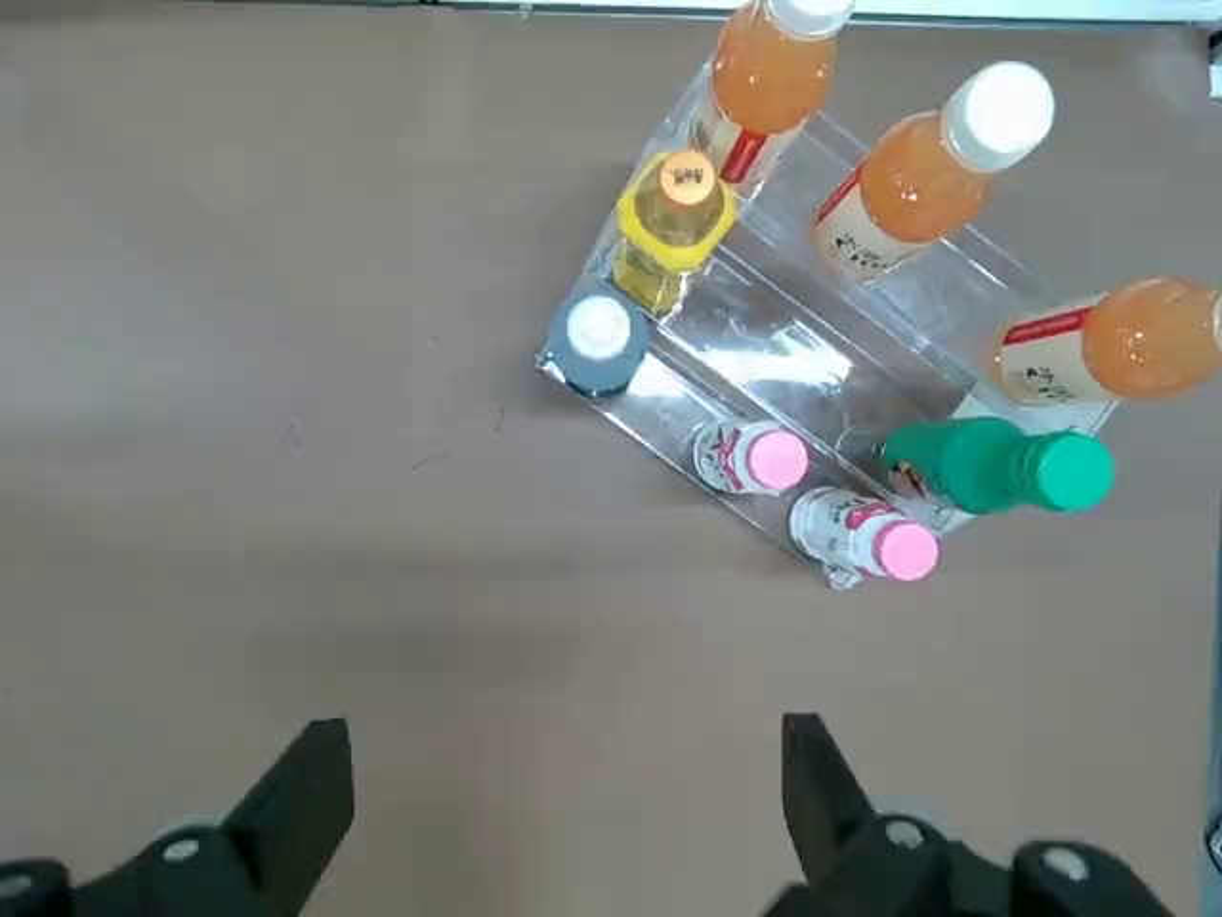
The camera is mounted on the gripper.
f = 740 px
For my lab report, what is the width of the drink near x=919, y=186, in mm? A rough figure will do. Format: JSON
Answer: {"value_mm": 60}
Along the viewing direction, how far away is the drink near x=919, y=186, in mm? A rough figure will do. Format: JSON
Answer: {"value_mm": 356}
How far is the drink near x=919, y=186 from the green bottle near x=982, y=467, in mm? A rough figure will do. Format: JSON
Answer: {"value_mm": 190}
